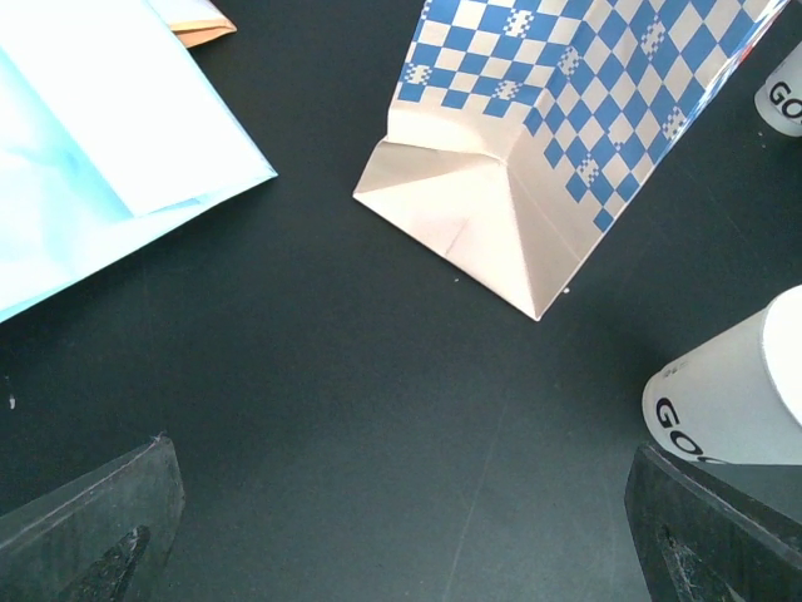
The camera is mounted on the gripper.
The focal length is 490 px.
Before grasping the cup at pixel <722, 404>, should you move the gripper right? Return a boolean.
true
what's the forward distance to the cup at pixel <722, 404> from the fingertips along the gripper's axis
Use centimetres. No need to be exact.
13 centimetres
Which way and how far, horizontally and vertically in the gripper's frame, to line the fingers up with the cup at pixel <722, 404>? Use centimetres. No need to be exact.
right 16 centimetres, down 8 centimetres
